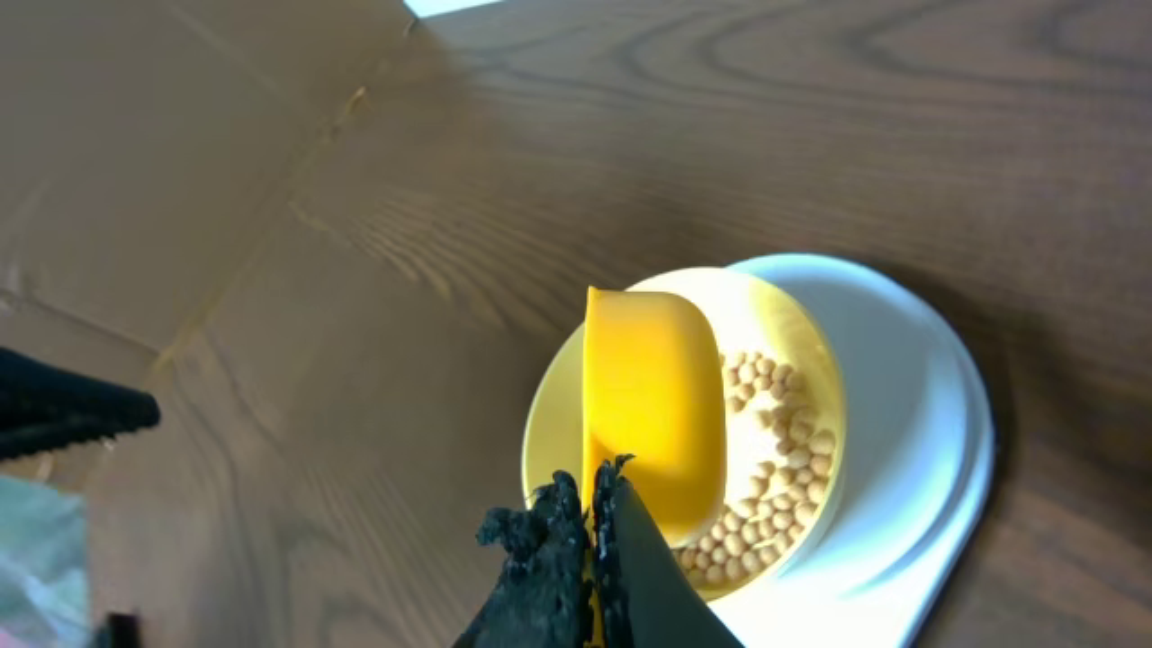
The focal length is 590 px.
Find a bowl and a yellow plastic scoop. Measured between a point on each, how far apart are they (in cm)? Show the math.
Bowl: pixel (762, 323), depth ≈ 21.8 cm
Yellow plastic scoop: pixel (654, 389), depth ≈ 12.2 cm
Gap across the image ≈ 5.6 cm
Depth gap = 21.8 − 12.2 = 9.6 cm
Distance = √(gap across the image² + depth gap²) = √(5.6² + 9.6²) = 11.1 cm
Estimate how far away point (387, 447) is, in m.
0.420
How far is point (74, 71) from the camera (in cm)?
65.9
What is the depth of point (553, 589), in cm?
6.7
